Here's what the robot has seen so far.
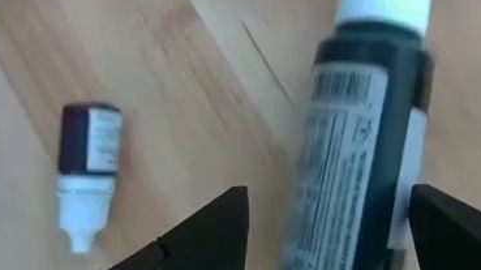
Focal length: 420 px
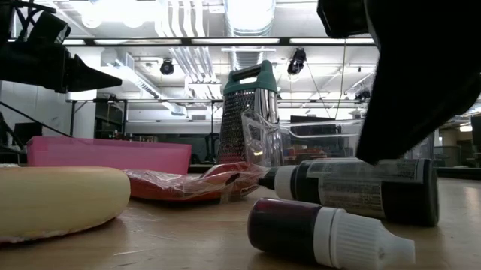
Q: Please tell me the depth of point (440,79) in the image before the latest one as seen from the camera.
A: 134 millimeters
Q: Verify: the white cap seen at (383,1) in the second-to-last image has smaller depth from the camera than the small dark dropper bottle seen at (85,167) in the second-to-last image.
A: yes
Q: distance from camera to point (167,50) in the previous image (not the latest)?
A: 160 millimeters
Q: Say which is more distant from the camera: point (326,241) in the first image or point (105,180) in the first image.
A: point (105,180) in the first image
